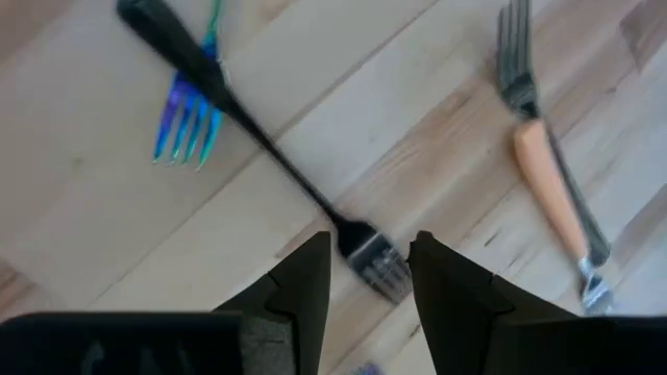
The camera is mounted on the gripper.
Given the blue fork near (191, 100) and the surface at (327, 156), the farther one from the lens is the surface at (327, 156).
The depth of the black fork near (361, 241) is 0.18 m.
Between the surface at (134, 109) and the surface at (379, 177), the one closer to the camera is the surface at (134, 109).
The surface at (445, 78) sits 0.19 m from the camera.
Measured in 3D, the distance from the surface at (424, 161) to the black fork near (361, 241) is 0.06 m.
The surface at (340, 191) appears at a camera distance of 0.18 m.
